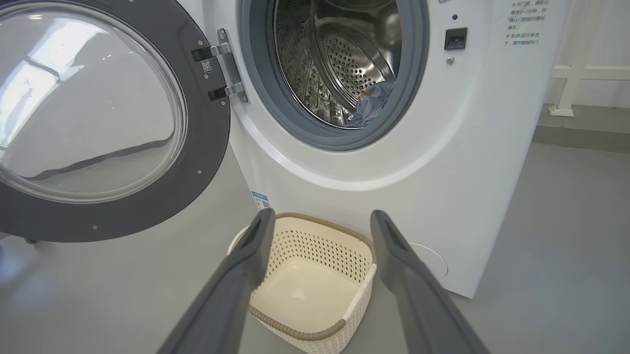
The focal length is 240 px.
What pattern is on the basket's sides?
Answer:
The basket's sides have a pattern of many small holes.
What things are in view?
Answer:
Washing machine, basket, blue cloth, gripper fingers, floor
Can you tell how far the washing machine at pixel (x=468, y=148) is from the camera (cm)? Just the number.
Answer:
29.4
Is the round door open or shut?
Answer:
The round door is open.
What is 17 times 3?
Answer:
17 times 3 is 51.
